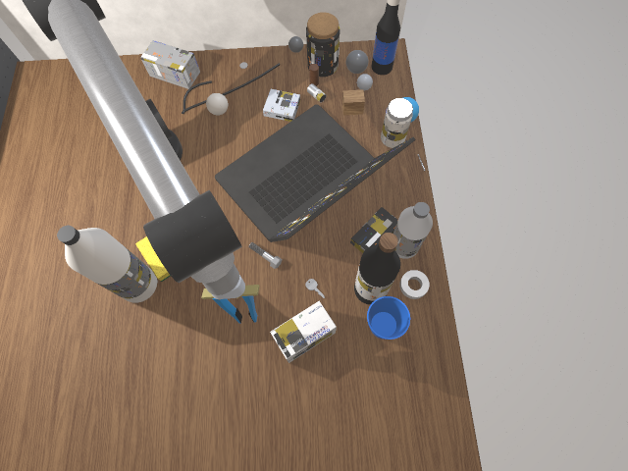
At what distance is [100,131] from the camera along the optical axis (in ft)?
3.89

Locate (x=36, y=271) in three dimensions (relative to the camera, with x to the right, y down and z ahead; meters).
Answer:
(-0.653, 0.084, 1.043)

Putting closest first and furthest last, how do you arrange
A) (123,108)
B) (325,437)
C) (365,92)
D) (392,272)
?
1. (123,108)
2. (392,272)
3. (325,437)
4. (365,92)

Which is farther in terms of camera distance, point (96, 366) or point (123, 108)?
point (96, 366)

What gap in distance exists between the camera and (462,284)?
5.902 ft

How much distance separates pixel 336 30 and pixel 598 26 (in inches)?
76.18

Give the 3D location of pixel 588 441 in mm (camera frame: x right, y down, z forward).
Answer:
(976, 732, 1576)

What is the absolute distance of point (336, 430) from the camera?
90.3cm

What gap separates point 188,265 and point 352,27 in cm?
103.6

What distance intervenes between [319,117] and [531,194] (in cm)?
121.9

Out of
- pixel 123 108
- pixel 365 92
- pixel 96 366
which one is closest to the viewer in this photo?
pixel 123 108

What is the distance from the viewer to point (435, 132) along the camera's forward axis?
2072mm

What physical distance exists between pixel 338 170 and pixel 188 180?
0.51 m

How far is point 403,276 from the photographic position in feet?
3.29

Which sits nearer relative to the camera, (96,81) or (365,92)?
(96,81)

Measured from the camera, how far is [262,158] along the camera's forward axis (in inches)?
44.60

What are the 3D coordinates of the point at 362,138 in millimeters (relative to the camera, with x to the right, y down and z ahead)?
(128, -254, 1163)

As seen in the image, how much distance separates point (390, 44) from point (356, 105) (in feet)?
0.57

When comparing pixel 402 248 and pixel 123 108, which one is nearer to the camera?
pixel 123 108

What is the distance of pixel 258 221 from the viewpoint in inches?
42.03

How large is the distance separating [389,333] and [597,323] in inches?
47.89

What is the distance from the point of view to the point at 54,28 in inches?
30.12

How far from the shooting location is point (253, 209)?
1079 millimetres
